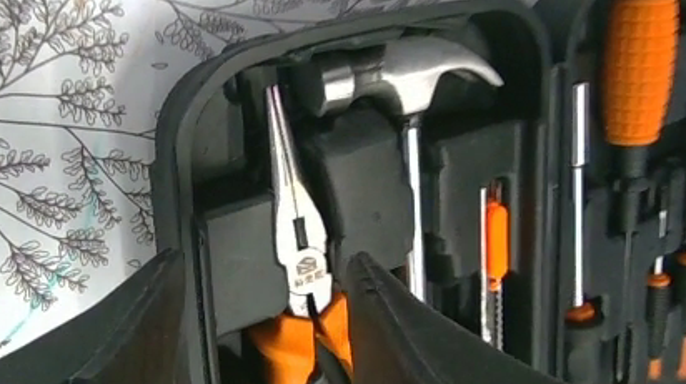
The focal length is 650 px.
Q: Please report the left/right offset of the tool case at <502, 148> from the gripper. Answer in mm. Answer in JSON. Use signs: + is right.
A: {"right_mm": 83}
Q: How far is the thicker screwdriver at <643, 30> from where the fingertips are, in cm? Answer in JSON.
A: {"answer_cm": 19.8}
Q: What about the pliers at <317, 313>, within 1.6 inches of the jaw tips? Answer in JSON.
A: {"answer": false}
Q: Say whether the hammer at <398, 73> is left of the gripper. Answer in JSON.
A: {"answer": false}
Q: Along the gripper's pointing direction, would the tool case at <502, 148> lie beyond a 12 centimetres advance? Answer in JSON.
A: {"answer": false}
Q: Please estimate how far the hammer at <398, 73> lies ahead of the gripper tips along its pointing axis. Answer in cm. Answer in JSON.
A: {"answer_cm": 7.2}
